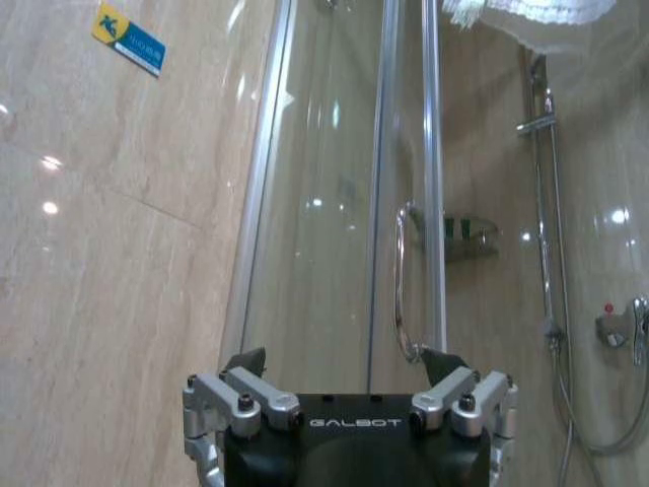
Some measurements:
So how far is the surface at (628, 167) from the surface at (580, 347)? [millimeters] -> 415 millimeters.
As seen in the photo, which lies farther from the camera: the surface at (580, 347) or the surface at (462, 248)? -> The surface at (462, 248).
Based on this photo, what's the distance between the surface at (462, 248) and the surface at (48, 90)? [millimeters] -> 1229 millimeters.
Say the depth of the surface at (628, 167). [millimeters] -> 963 millimeters.
